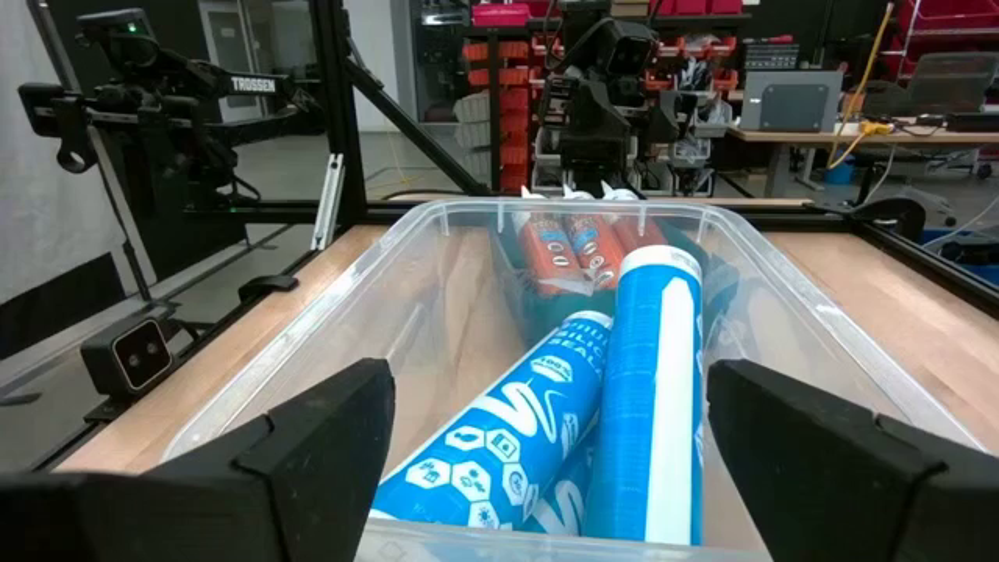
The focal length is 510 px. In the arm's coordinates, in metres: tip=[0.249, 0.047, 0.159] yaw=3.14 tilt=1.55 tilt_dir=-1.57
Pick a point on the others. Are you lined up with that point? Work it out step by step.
Others: at (653, 389)
Going straight down, the gripper lands: below the image
Offset right in the image ≈ 0.051 m
Offset up in the image ≈ 0.083 m
Image right, in the arm's axes = (cos(yaw), sin(yaw)) = (cos(3.14), sin(3.14)) = (-1.000, 0.002)
Image up, in the arm's axes = (-sin(yaw), cos(yaw)) = (-0.002, -1.000)
Move = offset right * image right + offset up * image up = 0.051 * (-1.000, 0.002) + 0.083 * (-0.002, -1.000) = (-0.051, -0.083) m
Target = tip + move = (0.249, 0.047) + (-0.051, -0.083) = (0.198, -0.036) m
Distance to move = sqrt((-0.051)^2 + (-0.083)^2) = 0.097 m
Lined up (within 0.02 m)? 0.097 >= 0.02, so no
